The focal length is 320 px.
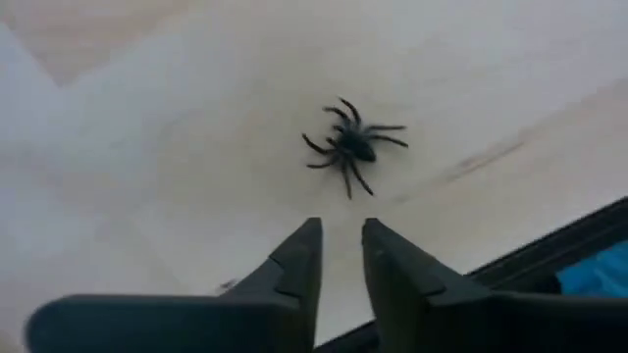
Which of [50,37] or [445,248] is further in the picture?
[445,248]

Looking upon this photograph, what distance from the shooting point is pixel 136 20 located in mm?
93

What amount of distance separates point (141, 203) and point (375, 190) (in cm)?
8.6

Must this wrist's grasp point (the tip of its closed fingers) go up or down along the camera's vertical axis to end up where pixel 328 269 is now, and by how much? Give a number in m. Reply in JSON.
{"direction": "down", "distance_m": 0.018}

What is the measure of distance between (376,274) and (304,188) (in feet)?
0.145

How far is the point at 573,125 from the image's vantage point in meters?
0.117

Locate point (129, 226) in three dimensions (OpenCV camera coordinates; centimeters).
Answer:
(-6.9, 1.8, 11.7)

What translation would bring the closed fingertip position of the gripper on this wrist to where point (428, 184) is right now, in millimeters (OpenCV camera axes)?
(33, -17, 12)

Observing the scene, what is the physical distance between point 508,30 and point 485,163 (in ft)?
0.150

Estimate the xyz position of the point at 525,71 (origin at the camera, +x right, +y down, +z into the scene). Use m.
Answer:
(0.072, -0.037, 0.108)

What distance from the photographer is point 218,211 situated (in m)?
0.118

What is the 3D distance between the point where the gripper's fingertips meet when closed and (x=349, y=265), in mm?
28

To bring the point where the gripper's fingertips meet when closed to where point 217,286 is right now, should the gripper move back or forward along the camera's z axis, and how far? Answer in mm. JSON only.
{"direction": "forward", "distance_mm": 21}

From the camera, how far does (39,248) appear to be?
0.386ft

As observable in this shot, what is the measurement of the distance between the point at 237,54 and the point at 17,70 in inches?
2.61

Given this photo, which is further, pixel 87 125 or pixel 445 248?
pixel 445 248

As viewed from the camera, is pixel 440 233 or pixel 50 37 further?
pixel 440 233

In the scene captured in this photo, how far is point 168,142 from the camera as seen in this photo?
0.107 metres

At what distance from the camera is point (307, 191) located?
118mm

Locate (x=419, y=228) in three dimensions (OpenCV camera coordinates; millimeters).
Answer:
(42, 20, 128)

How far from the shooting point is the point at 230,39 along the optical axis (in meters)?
0.097

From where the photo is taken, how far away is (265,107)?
0.347 feet

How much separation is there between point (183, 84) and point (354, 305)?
112mm

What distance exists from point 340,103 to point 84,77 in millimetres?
81

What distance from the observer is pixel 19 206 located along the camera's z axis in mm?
111
